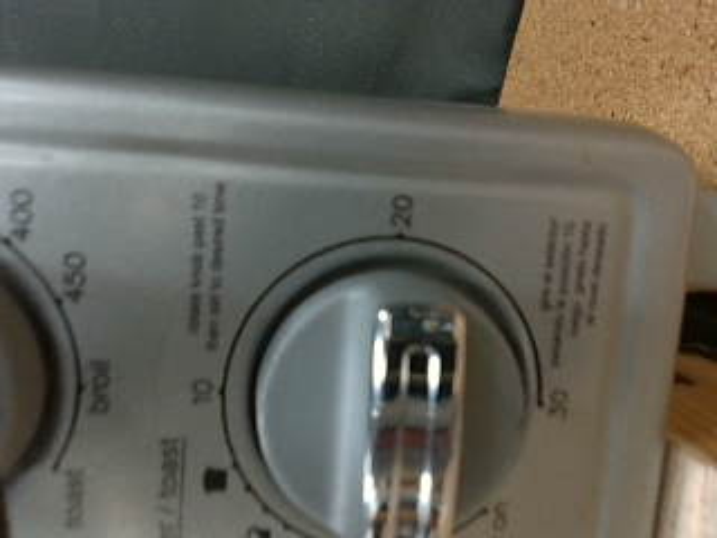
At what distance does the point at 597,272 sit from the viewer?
0.311 feet

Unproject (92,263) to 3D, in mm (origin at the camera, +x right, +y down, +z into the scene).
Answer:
(-35, -1, 86)

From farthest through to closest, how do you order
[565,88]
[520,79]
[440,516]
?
[520,79] → [565,88] → [440,516]

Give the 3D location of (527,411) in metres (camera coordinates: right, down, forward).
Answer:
(0.022, 0.020, 0.095)

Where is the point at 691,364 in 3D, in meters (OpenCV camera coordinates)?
(0.072, 0.022, 0.154)

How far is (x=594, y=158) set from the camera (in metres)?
0.09

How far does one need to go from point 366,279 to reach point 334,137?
0.061 feet

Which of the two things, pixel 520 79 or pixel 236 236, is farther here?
pixel 520 79

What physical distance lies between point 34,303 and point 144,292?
0.01 m

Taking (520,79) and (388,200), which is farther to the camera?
(520,79)

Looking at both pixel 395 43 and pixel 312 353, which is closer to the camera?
pixel 312 353

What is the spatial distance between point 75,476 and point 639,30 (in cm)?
22.4

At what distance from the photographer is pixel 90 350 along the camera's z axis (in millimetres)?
88

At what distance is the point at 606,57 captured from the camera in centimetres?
25.6

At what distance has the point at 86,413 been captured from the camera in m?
0.09

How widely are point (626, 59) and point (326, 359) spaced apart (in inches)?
7.97

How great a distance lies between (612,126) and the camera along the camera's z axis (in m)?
0.10

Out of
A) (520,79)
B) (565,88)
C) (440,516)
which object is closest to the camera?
(440,516)

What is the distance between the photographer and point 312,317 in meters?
0.09

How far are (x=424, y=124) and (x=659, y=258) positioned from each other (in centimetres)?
3.9

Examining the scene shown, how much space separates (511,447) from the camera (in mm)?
93

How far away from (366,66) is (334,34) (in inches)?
0.86

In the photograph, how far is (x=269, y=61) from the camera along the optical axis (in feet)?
1.13
